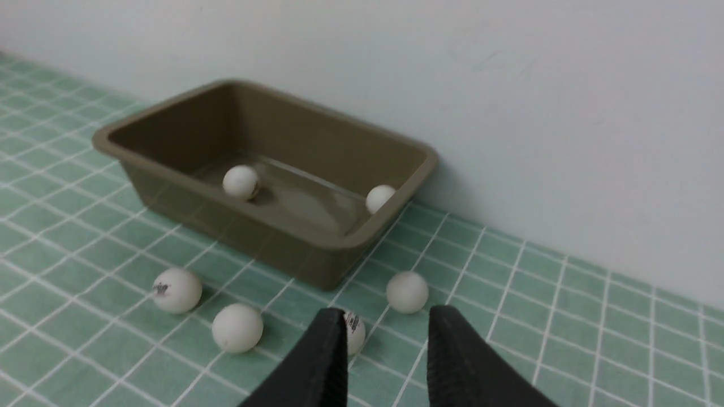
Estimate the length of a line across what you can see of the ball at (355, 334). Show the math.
Actual size ≈ 3.3 cm
Edge pixels: (353, 312), (358, 352)
Size in pixels = sqrt((358 - 353)^2 + (352 - 312)^2) = 40 px
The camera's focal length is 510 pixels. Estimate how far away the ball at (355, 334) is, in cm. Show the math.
Distance = focal length * actual size / size in pixels = 510 * 3.3 / 40 = 42.1 cm
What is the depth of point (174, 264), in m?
0.505
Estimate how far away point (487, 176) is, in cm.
59.4
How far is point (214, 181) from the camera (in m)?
0.634
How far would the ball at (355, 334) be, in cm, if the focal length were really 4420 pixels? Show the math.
Distance = focal length * actual size / size in pixels = 4420 * 3.3 / 40 = 364.6 cm
